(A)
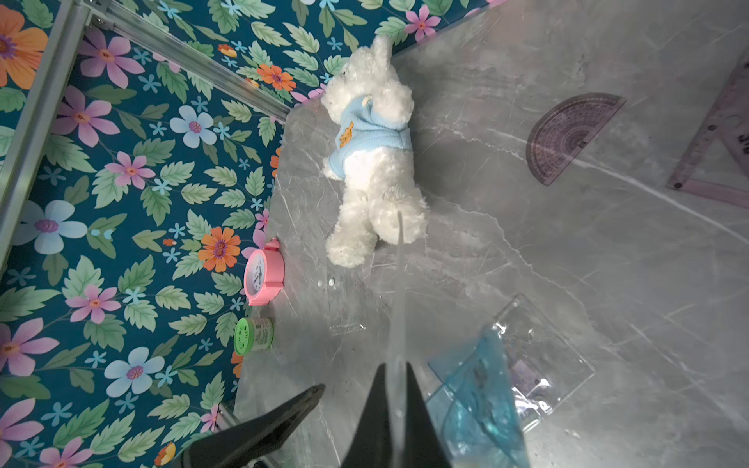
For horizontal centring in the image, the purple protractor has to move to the left.
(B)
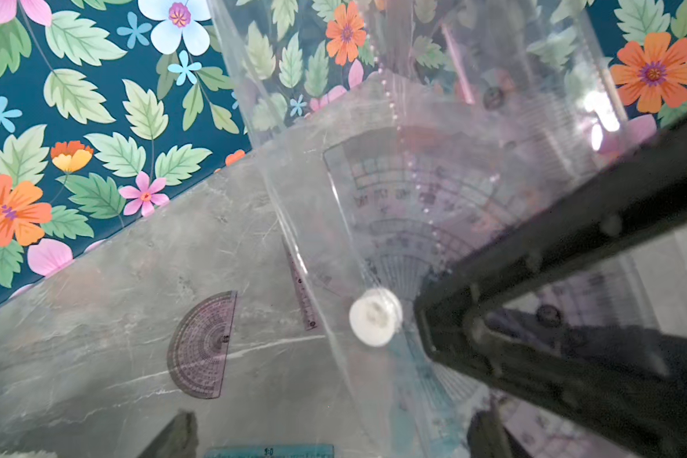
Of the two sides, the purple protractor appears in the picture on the left.
